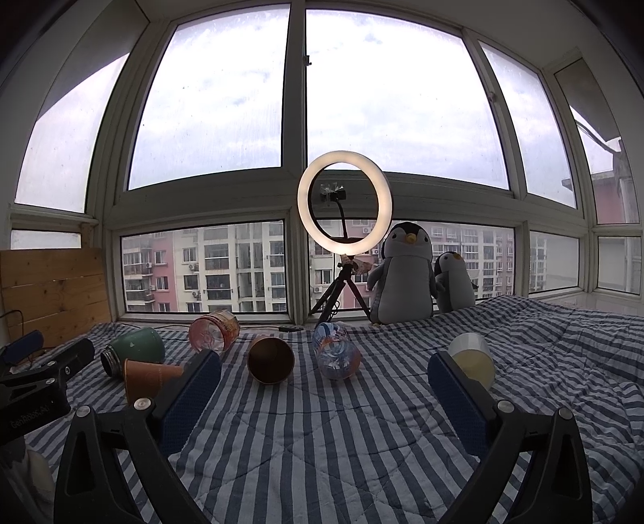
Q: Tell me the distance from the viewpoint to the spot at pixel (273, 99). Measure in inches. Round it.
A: It's 26 inches away.
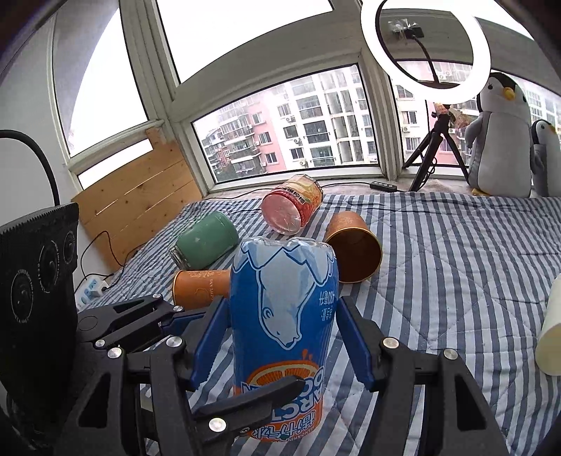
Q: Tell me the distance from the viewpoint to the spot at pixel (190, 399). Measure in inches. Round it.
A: It's 7 inches away.
